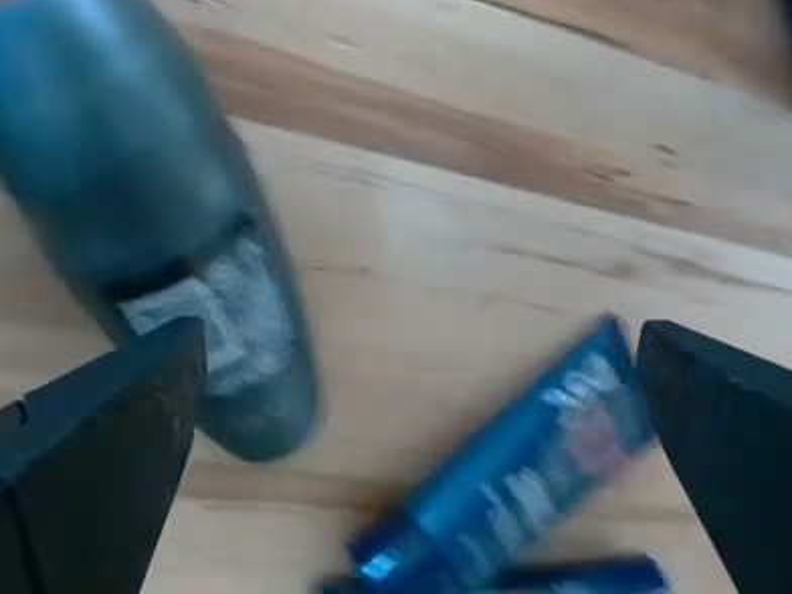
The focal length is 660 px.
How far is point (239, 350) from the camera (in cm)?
14.2
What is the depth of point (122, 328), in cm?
13.3
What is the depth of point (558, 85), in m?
0.183
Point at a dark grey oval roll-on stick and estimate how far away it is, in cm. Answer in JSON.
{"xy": [116, 148], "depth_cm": 11.9}
